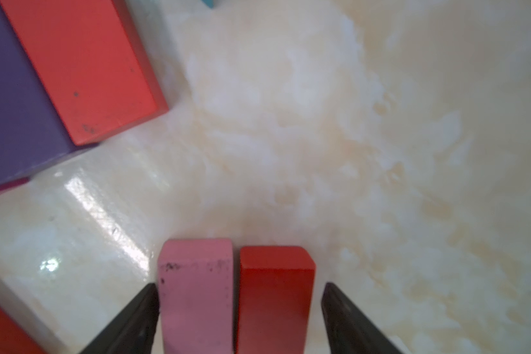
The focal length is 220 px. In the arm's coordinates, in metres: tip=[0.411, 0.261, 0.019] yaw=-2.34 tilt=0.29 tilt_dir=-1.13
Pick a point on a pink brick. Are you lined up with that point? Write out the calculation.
Pink brick: at (196, 308)
Spot straight below the gripper: (241, 298)
Offset right in the picture: about -0.018 m
Offset up in the picture: about 0.004 m
Picture right, in the arm's axes = (cos(yaw), sin(yaw)) = (cos(-2.34), sin(-2.34)) = (-0.696, -0.718)
Picture up, in the arm's axes = (-sin(yaw), cos(yaw)) = (0.718, -0.696)
Move = offset right * picture right + offset up * picture up = -0.018 * (-0.696, -0.718) + 0.004 * (0.718, -0.696) = (0.015, 0.010) m
Target = tip + move = (0.411, 0.261) + (0.015, 0.010) = (0.426, 0.271) m
Distance to move = sqrt(0.015^2 + 0.010^2) = 0.018 m
Lined up (within 0.02 m)? 0.018 < 0.02, so yes
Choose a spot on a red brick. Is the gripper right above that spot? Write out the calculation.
Red brick: at (275, 308)
Spot straight below the gripper: (241, 298)
Offset right in the picture: about 0.013 m
Offset up in the picture: about 0.002 m
Picture right, in the arm's axes = (cos(yaw), sin(yaw)) = (cos(-2.34), sin(-2.34)) = (-0.696, -0.718)
Picture up, in the arm's axes = (-sin(yaw), cos(yaw)) = (0.718, -0.696)
Move = offset right * picture right + offset up * picture up = 0.013 * (-0.696, -0.718) + 0.002 * (0.718, -0.696) = (-0.008, -0.011) m
Target = tip + move = (0.411, 0.261) + (-0.008, -0.011) = (0.403, 0.250) m
Distance to move = sqrt((-0.008)^2 + (-0.011)^2) = 0.014 m
Lined up (within 0.02 m)? 0.014 < 0.02, so yes
